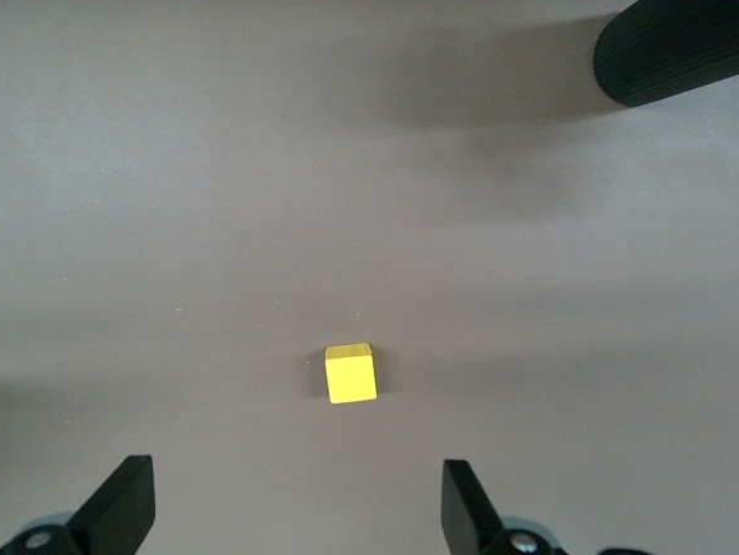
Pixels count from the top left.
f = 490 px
Rejecting the object shown higher in the frame, which of the black ribbed cylinder at (672, 42) or the yellow block at (350, 365) would be chosen?
the yellow block
If every pixel's x is replaced by image width minus x, does the black ribbed cylinder at (672, 42) then sit to the left or right of the yellow block at (350, 365)?
left
Sliding the black ribbed cylinder at (672, 42) straight sideways in the image until it meets the yellow block at (350, 365), which direction would it travel: left or right?
left
